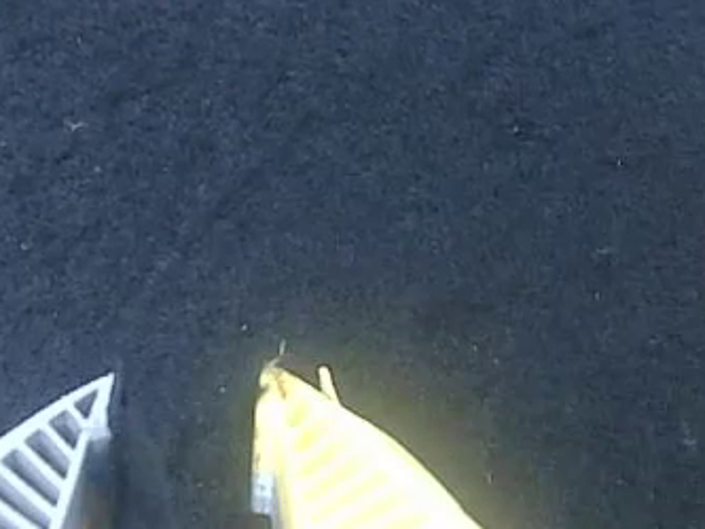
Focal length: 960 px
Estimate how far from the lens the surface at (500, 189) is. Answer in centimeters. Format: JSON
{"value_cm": 21.7}
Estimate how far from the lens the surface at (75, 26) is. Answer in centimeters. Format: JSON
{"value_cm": 20.8}
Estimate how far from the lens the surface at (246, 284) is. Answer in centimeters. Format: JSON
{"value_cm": 19.2}
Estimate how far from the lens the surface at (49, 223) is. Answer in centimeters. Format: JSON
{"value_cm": 18.6}
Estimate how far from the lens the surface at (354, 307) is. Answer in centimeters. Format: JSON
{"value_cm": 19.6}
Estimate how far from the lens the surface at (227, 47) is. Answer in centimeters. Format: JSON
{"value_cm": 21.6}
